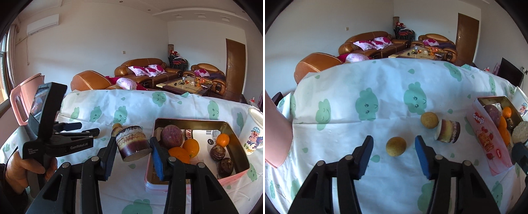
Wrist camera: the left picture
What's the depth of the pink tin at [194, 121] in this frame?
A: 3.1 inches
B: 5.0 inches
C: 8.0 inches
Answer: C
check: width of the striped purple-and-yellow cane chunk at [133, 142] < 2.5 inches?
A: Yes
B: No
Answer: A
what depth is the striped purple-and-yellow cane chunk at [133, 142] at
A: 7.7 inches
B: 3.8 inches
C: 1.9 inches
D: 15.6 inches
Answer: B
